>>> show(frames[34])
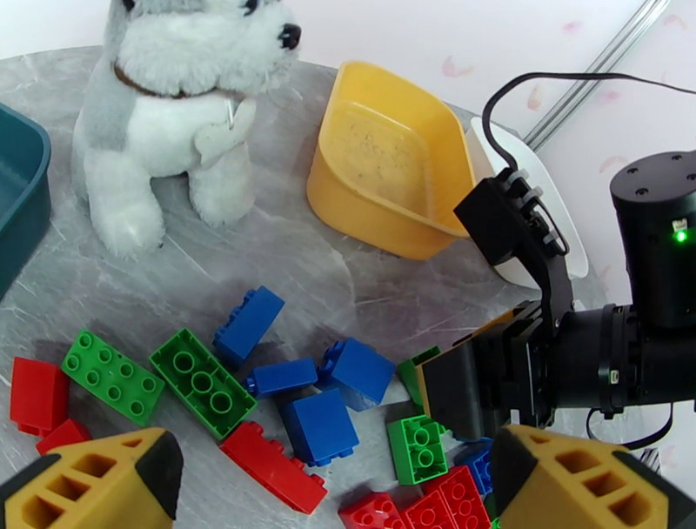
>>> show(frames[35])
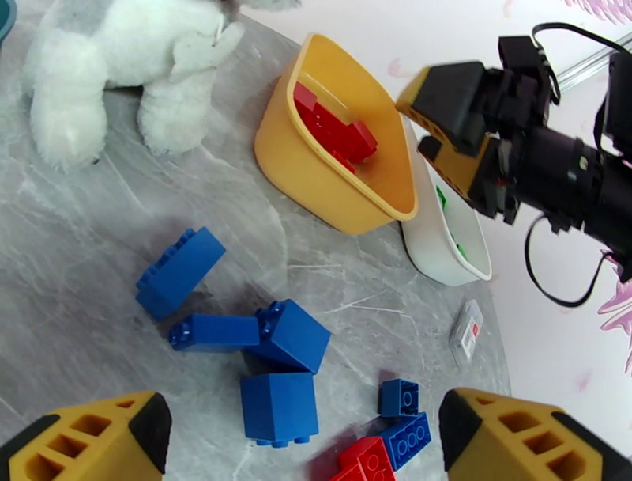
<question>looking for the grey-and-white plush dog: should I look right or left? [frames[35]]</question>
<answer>left</answer>
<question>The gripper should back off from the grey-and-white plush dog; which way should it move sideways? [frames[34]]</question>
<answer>right</answer>
